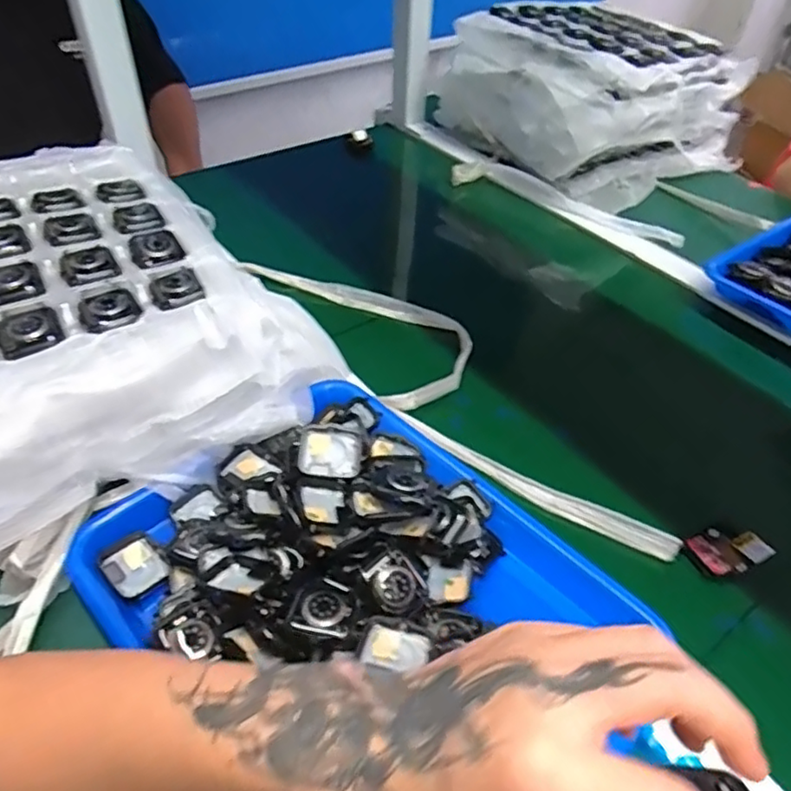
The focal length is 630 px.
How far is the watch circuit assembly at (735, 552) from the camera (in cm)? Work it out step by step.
Endpoints: (682, 549), (775, 549)
True span ≈ 6.8 cm
Span in the image = 775 - 682 = 93 px
Depth = focal length * true span / span in the image = 630 * 6.8 / 93 = 46.1 cm
